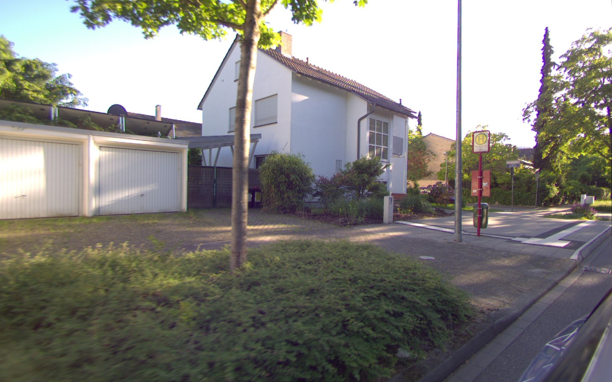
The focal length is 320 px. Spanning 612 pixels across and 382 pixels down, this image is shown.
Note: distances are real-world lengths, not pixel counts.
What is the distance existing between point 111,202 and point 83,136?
2.09 m

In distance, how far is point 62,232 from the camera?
7106 mm

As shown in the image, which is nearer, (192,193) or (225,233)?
(225,233)

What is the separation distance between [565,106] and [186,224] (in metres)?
35.9

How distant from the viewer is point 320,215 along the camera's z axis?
11.5 meters

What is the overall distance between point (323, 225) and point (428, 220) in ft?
15.7

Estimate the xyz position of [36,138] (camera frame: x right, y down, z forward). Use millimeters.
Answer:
(-7380, -1306, 8798)

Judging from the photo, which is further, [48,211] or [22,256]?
[48,211]

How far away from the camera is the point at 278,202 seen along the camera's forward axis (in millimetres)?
12752

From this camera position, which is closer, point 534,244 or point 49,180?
point 534,244

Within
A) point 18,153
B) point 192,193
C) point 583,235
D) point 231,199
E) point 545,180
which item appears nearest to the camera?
point 18,153

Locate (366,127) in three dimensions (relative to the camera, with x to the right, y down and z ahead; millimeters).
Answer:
(3424, -3037, 16748)

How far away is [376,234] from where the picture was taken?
8810 millimetres

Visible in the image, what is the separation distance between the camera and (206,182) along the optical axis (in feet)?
43.1

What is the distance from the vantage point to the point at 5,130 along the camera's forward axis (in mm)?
8232

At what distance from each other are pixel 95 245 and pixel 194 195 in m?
6.75

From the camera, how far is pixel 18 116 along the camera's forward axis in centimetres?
864

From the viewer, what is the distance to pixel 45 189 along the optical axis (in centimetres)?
897

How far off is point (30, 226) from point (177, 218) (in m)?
3.53

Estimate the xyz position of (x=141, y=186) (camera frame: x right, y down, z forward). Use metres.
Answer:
(-5.40, -0.02, 10.67)

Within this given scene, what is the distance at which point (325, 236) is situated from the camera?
26.8 ft

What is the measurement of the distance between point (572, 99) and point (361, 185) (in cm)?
3305

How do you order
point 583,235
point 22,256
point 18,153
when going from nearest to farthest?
point 22,256 < point 18,153 < point 583,235
